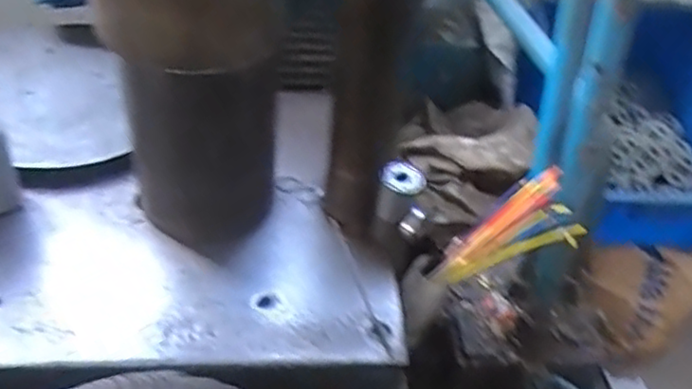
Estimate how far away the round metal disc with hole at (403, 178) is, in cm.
61.1
